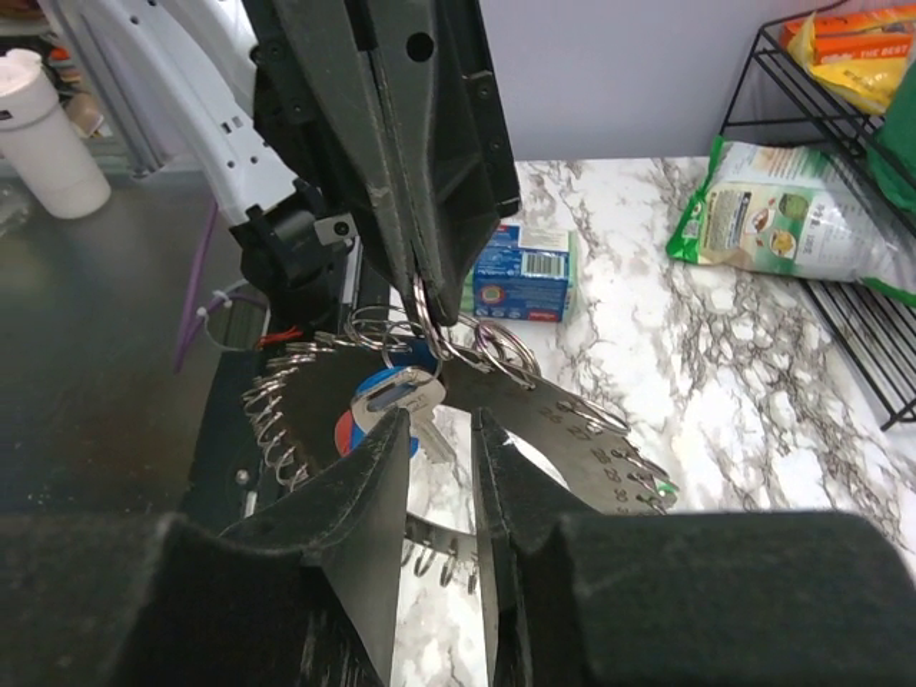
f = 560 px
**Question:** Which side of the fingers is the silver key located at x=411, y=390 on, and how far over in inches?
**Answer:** 0.3 inches left

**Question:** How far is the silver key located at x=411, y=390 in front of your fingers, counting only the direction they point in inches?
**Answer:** 0.3 inches

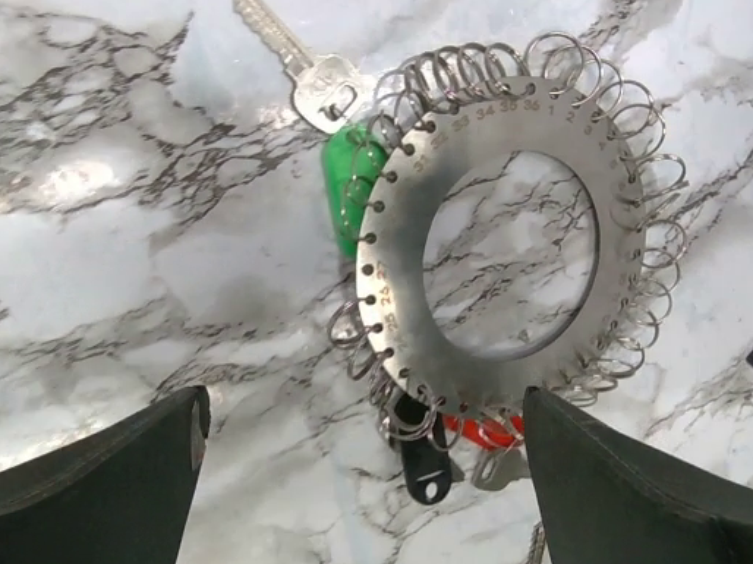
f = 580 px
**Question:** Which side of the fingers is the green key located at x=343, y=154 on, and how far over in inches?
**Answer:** 0.4 inches left

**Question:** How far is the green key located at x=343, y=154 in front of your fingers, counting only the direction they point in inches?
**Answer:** 3.8 inches

